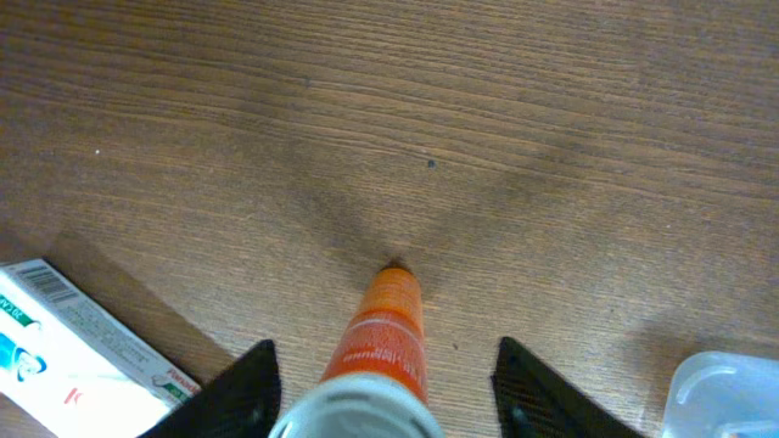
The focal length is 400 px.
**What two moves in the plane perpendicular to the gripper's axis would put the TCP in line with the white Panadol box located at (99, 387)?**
The gripper should go 14.2 centimeters left and 8.5 centimeters down.

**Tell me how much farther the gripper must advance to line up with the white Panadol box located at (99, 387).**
Around 6.4 centimeters to go.

